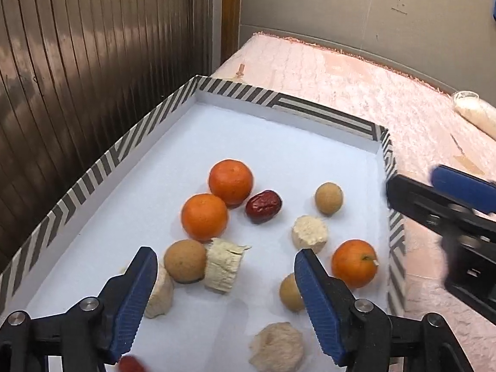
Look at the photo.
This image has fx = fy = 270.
Prompt: If the ribbed metal door at pixel x=34, y=59 were pushed directly away from the centre of the photo, which way would it move in the image, left or right?
Response: Left

Prompt: Which direction would be a mistaken instruction for sliding from the ribbed metal door at pixel x=34, y=59 over to the red date at pixel x=263, y=206 in this image, left or right?
Response: Left

Prompt: Measuring distance in pixels from the image's bottom edge, which of the ribbed metal door at pixel x=34, y=59 or the red date at pixel x=263, y=206 is closer?
Response: The red date

